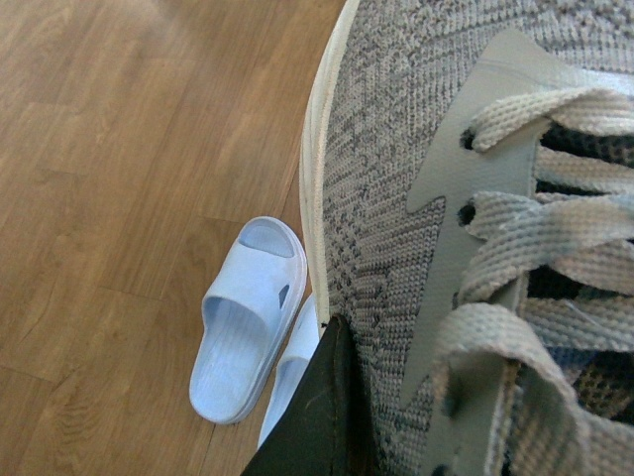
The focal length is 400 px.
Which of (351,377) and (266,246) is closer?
(351,377)

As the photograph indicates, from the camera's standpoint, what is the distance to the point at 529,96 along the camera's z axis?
6.5cm

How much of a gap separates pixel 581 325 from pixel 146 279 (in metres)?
0.537

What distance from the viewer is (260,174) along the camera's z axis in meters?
0.536

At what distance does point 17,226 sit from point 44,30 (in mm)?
442

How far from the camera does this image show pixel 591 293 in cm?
6.1

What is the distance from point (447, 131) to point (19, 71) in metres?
0.954

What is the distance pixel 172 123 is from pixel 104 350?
0.342 m

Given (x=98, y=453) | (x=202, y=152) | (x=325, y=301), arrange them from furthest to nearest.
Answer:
(x=202, y=152) → (x=98, y=453) → (x=325, y=301)

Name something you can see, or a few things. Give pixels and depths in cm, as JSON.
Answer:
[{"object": "shoe", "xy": [416, 198], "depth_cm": 7.5}]

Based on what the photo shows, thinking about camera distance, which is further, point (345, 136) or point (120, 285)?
point (120, 285)

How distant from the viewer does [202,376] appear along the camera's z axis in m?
0.441

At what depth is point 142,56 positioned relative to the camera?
0.679 metres

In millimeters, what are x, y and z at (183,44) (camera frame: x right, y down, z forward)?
(-224, -336, 662)

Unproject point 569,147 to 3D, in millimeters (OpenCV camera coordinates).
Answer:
(42, -16, 65)

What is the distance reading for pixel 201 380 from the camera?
439mm

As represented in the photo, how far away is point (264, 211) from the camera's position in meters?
0.514

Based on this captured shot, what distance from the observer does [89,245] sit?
0.566 meters
